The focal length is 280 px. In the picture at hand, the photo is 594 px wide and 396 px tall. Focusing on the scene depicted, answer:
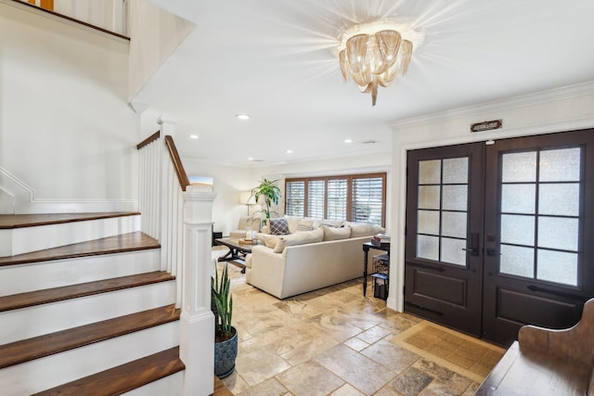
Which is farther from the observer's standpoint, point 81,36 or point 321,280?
point 321,280

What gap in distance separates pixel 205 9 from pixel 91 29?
92.4 inches

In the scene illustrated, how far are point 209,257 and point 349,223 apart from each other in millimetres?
4679

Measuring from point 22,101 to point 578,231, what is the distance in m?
4.97

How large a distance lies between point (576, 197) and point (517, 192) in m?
0.39

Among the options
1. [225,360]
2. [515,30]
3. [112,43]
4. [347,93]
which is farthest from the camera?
[112,43]

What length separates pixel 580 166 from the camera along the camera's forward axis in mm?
2293

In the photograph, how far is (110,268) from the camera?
6.43ft

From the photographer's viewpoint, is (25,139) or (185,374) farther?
(25,139)

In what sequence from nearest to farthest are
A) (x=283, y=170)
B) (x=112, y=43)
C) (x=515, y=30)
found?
(x=515, y=30), (x=112, y=43), (x=283, y=170)

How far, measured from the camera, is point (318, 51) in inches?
70.7

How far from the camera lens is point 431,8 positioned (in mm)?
1365

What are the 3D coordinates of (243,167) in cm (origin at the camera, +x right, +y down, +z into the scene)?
(-165, -95, 859)

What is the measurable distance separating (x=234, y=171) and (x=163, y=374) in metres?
7.14

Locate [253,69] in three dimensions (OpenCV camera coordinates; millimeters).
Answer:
(-319, -954, 2053)

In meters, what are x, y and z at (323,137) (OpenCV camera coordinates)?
(0.43, -0.97, 4.48)

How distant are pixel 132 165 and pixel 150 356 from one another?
2.15 metres

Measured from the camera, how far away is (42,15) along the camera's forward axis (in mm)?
2623

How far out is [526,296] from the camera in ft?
8.28

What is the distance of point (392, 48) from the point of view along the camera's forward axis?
1544mm

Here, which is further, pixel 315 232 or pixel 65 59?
pixel 315 232

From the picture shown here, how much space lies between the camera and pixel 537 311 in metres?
2.46

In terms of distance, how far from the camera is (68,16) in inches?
108
